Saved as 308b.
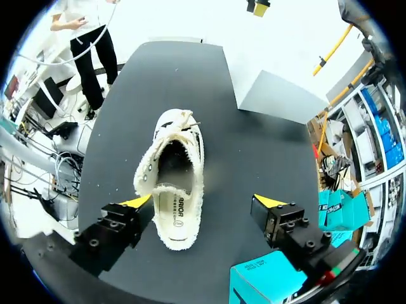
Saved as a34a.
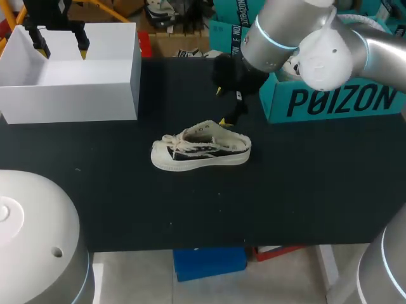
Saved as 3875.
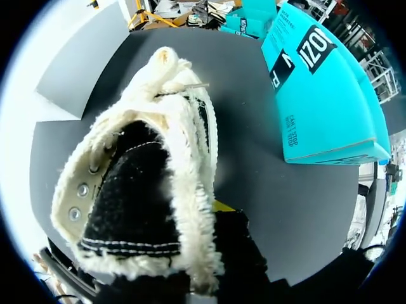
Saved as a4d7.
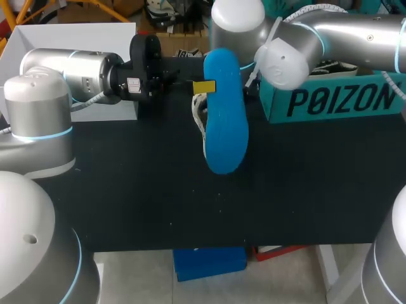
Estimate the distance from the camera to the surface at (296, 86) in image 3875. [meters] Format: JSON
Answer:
{"estimate_m": 0.142}
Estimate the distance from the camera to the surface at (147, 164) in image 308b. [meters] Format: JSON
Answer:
{"estimate_m": 0.168}
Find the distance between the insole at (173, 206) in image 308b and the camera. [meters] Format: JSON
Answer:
{"estimate_m": 0.212}
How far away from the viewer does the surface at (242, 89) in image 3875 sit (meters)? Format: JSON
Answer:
{"estimate_m": 0.206}
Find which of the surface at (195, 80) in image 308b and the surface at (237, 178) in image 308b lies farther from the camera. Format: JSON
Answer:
{"estimate": "surface at (195, 80) in image 308b"}
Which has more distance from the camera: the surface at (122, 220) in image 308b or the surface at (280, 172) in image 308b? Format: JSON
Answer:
{"estimate": "surface at (280, 172) in image 308b"}
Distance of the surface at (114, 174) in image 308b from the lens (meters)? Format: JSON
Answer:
{"estimate_m": 0.231}
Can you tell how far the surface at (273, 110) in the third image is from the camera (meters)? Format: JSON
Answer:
{"estimate_m": 0.202}
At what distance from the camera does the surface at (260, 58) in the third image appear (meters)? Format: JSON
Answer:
{"estimate_m": 0.226}
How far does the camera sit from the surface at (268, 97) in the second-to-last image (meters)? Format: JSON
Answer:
{"estimate_m": 0.207}
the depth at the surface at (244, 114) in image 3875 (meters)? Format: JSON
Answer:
{"estimate_m": 0.198}
